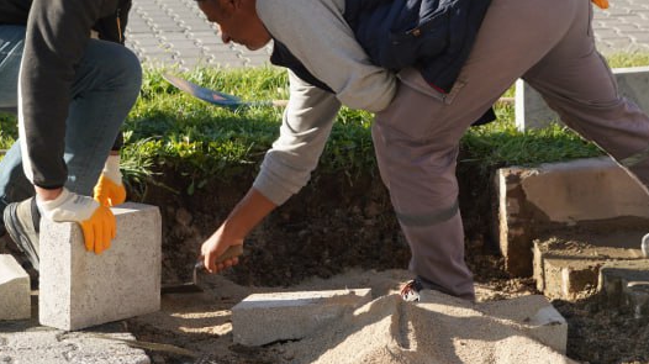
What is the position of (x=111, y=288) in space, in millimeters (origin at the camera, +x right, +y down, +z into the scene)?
(-622, 310, 4469)

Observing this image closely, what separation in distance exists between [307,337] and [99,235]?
0.66 metres

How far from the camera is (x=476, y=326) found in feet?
13.8

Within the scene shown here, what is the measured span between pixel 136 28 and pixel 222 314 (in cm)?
421

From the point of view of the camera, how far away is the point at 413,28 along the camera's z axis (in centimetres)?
409

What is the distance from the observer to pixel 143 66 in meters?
7.25

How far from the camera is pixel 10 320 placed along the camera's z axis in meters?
4.50

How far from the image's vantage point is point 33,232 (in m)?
4.60

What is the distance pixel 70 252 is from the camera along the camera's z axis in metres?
4.30

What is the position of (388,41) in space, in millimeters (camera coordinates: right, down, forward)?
(169, -376, 4102)

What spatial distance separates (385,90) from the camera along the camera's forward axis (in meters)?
4.20

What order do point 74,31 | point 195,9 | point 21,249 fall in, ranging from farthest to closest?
point 195,9 > point 21,249 > point 74,31

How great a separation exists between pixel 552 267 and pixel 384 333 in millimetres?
1248

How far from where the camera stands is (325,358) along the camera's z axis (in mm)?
4075

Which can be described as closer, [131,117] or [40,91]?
[40,91]

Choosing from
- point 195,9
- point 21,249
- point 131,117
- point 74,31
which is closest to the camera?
point 74,31

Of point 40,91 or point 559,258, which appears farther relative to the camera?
point 559,258

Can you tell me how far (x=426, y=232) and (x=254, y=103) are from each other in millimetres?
1757

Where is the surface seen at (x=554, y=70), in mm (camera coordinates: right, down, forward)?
(678, -328, 4554)

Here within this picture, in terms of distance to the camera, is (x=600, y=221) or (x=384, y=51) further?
(x=600, y=221)

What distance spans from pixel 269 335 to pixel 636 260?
1334 mm

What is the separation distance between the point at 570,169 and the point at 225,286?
1.26 meters

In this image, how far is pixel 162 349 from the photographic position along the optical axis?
4.37 metres
